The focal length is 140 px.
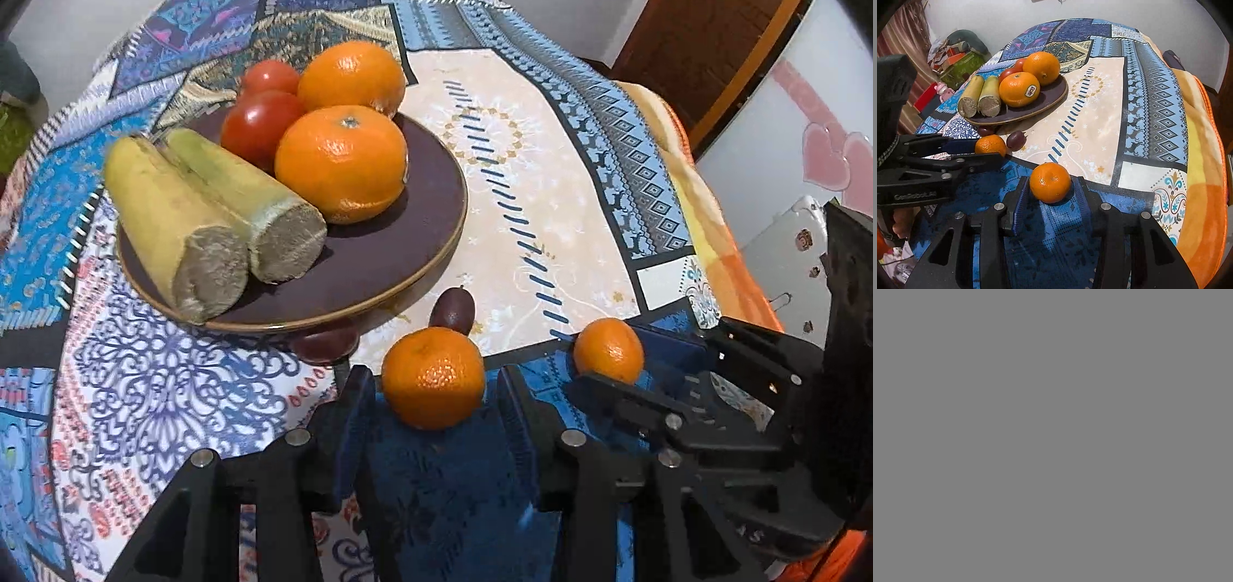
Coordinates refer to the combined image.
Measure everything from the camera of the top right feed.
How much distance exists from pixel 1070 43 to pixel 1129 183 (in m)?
0.410

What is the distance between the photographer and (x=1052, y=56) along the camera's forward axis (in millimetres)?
201

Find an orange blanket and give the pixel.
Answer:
[1204,177]

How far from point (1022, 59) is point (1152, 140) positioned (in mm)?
271

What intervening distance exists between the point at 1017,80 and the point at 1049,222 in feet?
0.593

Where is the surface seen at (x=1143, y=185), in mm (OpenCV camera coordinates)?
(85, 34, 102)

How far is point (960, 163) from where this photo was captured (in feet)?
0.304

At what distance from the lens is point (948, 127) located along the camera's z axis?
22.5 cm

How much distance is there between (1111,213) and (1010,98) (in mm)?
181

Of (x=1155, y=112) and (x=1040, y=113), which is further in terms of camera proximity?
(x=1040, y=113)

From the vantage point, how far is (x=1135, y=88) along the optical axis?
14.5 centimetres

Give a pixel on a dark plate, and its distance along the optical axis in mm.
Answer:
[1055,97], 193 mm

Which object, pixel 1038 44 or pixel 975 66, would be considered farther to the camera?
pixel 975 66

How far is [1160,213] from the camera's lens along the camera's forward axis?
81mm

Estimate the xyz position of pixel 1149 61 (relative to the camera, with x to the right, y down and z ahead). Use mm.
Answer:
(187, -163, 172)

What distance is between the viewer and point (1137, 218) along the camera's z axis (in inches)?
2.49

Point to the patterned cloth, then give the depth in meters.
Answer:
[1099,116], 0.156 meters

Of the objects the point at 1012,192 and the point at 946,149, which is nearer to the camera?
the point at 1012,192

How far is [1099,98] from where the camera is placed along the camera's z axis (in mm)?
170

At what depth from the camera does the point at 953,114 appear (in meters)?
0.267
